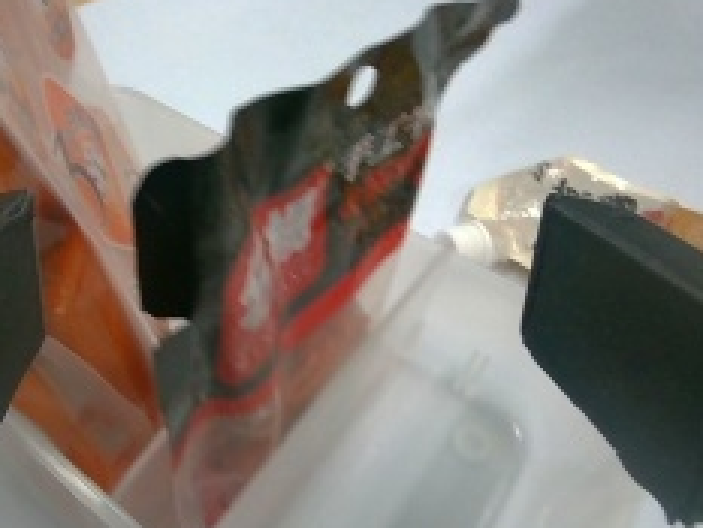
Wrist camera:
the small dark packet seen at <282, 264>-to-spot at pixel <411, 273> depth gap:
0.09 m
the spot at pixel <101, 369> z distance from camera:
0.15 m
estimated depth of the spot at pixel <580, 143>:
0.37 m
